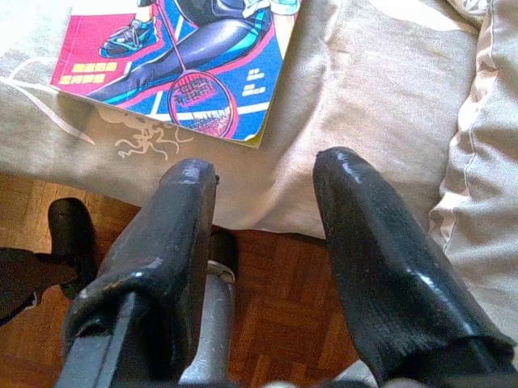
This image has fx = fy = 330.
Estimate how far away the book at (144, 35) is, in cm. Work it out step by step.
Physical span: about 15.1 cm
Edge pixels: (71, 14), (279, 75)
Span in the image = sqrt((279 - 71)^2 + (75 - 14)^2) = 217 px
Depth = focal length * physical span / span in the image = 330 * 15.1 / 217 = 23.0 cm
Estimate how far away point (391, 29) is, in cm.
22.1
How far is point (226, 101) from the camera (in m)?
0.22
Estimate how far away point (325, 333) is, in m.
0.79
